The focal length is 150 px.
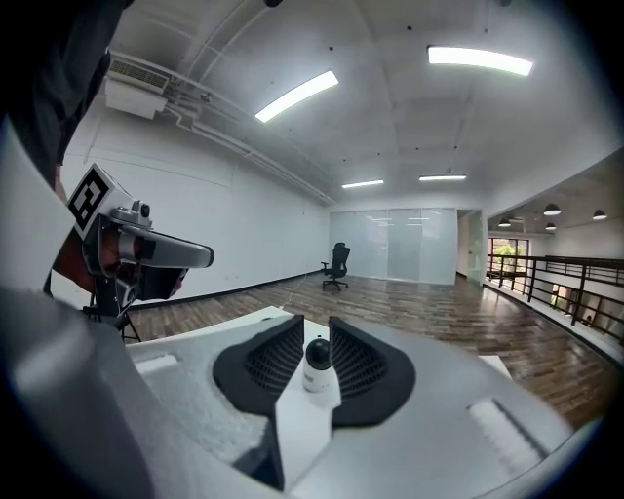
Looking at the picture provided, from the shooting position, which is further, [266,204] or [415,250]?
[415,250]

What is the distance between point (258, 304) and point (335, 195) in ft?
15.33

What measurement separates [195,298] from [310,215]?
3840 millimetres

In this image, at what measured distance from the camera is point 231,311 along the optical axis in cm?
195.2

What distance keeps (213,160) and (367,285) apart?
177.68 inches

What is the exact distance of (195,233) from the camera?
6.968ft

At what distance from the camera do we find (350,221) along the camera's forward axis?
5.12 metres

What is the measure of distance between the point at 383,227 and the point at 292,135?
12.224 feet

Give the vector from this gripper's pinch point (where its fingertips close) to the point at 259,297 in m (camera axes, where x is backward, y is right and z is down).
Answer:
(-2.523, -1.041, 0.896)

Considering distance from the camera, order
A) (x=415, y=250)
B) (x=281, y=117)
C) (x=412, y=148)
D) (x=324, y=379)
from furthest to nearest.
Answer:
(x=415, y=250), (x=412, y=148), (x=281, y=117), (x=324, y=379)

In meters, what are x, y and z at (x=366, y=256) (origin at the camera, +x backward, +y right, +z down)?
(-4.768, 1.703, 0.299)

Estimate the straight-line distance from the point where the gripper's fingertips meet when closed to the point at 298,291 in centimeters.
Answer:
313.7

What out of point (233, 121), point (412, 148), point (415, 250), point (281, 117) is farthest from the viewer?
point (415, 250)

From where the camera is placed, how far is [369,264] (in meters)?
4.70

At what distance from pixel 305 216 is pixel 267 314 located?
164.78 inches

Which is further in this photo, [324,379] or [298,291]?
[298,291]

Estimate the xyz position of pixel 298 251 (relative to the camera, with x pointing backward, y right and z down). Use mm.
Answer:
(-4363, -481, 121)

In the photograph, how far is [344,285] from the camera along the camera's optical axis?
12.263 feet

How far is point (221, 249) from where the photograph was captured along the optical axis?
8.294 feet

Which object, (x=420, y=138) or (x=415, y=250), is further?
(x=415, y=250)

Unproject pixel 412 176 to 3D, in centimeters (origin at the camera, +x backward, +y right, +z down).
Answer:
(-399.3, 316.1, -229.8)

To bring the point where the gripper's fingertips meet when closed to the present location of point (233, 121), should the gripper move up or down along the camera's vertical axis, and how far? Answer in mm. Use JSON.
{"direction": "up", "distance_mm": 2385}

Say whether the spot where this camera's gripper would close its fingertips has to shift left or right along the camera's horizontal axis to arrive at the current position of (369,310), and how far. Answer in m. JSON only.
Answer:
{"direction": "right", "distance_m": 0.889}

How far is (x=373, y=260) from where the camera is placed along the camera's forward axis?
4.62m

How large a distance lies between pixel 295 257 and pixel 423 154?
460.4cm

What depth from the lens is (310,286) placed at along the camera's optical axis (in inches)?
140.45

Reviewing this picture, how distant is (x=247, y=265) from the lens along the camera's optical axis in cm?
298.6
